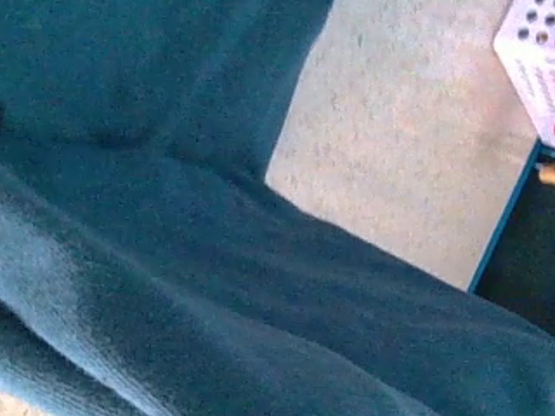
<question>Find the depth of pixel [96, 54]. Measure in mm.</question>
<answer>About 253 millimeters.</answer>
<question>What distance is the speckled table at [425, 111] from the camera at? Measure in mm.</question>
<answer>About 497 millimeters.</answer>
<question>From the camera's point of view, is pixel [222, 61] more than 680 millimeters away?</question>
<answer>No.</answer>
